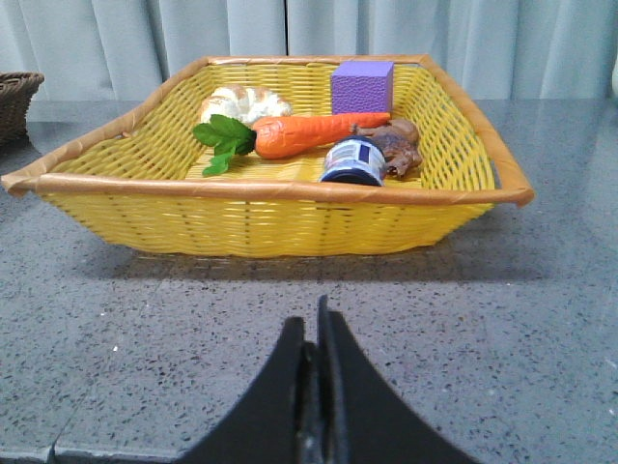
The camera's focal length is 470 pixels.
Question: I'd like to know which is nearer the camera: the spot at (x=26, y=41) or the yellow basket at (x=271, y=217).
Answer: the yellow basket at (x=271, y=217)

Question: Which is nearer to the camera, would you say: the small dark silvery-rimmed round tin at (x=354, y=160) or the carrot at (x=314, y=133)?
Answer: the small dark silvery-rimmed round tin

Question: Which one is farther, camera-wise: the spot at (x=506, y=100) or the purple block at (x=362, y=87)?
Answer: the spot at (x=506, y=100)

Question: Range to the spot at (x=125, y=193)? A rough figure will do.
Answer: 25cm

Question: Tell me the distance between the camera and the spot at (x=559, y=171). A rough figure will do.
Answer: 44cm

Question: How far is the spot at (x=127, y=45) from me, looking through this camera? A rough figure will do.
Answer: 73cm

